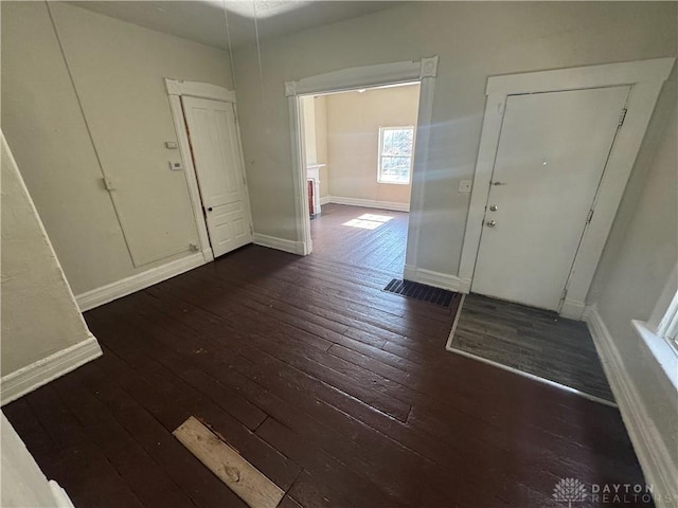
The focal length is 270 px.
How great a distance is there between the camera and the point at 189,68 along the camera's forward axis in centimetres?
318

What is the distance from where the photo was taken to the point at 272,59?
329cm

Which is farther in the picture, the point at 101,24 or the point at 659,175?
the point at 101,24

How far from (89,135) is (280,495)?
3329 millimetres

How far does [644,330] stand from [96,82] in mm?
4702

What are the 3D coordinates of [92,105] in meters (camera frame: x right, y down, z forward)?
(-2.32, -1.40, 2.53)

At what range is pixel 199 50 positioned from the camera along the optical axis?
3230 millimetres

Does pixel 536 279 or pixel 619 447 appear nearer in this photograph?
pixel 619 447

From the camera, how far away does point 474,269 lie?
9.38ft

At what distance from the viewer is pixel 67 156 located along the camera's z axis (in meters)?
2.44

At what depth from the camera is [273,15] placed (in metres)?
2.61

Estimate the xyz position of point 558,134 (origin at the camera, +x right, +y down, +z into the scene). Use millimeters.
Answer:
(1796, -974, 2201)

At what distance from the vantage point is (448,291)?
119 inches

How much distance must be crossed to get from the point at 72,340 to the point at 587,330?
4.20 m

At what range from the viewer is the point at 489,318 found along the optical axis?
2557 millimetres

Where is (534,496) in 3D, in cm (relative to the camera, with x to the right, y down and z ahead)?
(93, 115, 128)

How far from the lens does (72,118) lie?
2.43m

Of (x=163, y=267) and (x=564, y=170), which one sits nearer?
(x=564, y=170)

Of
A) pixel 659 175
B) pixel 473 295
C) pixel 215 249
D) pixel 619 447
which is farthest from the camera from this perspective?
pixel 215 249

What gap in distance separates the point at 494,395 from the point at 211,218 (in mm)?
3726

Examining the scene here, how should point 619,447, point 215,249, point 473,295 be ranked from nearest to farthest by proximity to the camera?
point 619,447
point 473,295
point 215,249

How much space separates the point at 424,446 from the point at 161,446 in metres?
1.47

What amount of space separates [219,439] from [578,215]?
3168 millimetres
